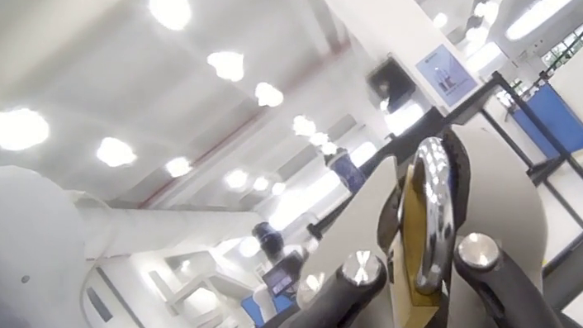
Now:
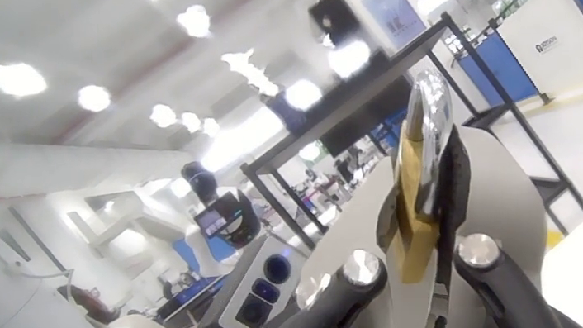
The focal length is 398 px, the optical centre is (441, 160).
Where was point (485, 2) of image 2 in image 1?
[535, 55]
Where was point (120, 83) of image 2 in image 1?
[200, 152]
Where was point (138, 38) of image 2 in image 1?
[217, 111]
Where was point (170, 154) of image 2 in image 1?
[241, 215]
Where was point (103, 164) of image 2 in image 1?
[182, 226]
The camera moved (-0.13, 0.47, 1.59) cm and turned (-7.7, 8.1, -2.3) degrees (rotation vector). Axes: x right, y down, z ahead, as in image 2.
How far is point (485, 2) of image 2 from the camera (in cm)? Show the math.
Same point in image 1: (535, 55)
Lens distortion: small
Without the rotation = (535, 55) rotated by (7.7, -8.1, 2.3) degrees = (485, 2)
Shift in x = 485 - 485 = 0 px, too small to triangulate
Depth ≈ 687.8 cm
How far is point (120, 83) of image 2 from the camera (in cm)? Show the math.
Same point in image 1: (200, 152)
Lens distortion: too large to triangulate
Depth ≈ 581.4 cm
